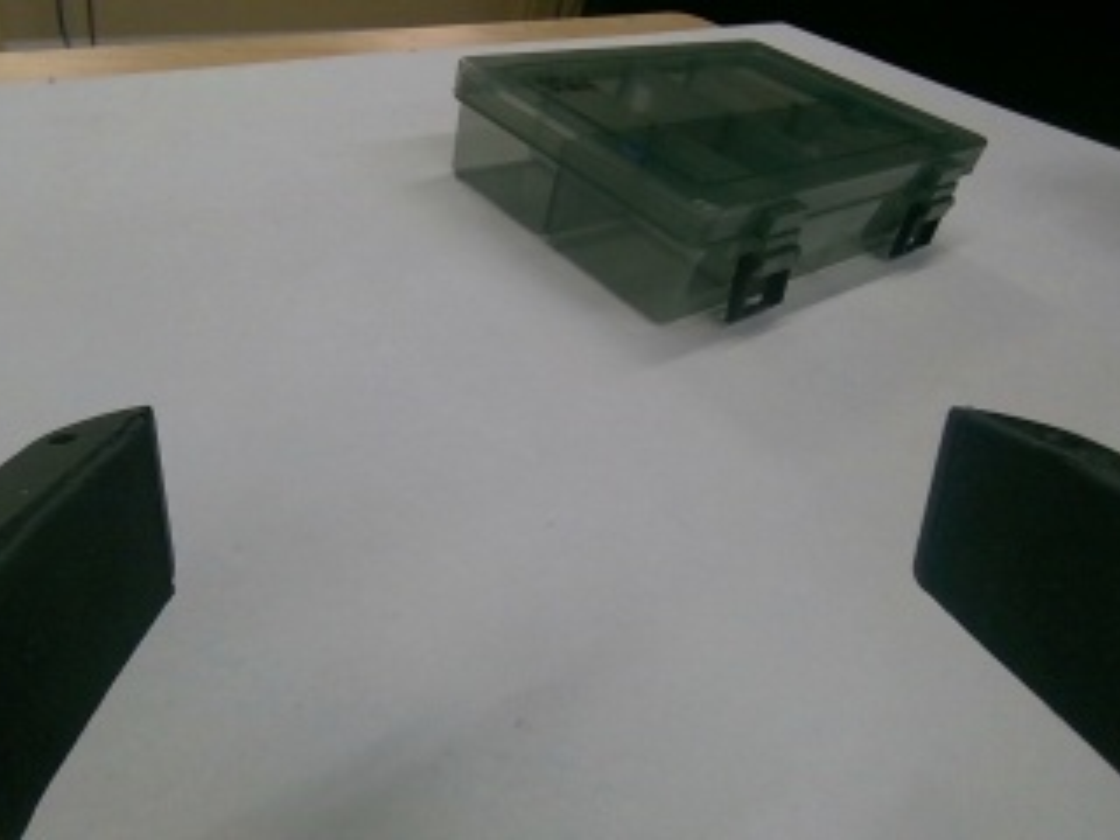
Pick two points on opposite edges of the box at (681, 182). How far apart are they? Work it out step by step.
True span: about 20.5 cm
Endpoints: (463, 182), (957, 182)
Span in the image = 957 - 463 = 494 px
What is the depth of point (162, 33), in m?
1.397
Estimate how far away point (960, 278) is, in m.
0.324
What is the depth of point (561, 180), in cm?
27.5
